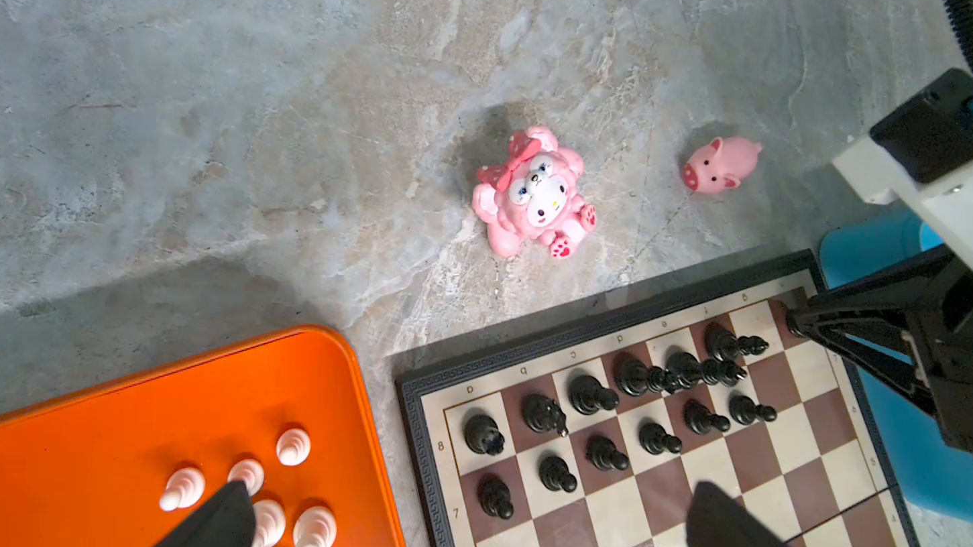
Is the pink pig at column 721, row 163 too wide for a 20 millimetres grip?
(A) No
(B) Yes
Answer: B
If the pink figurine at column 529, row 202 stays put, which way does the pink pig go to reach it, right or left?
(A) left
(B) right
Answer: A
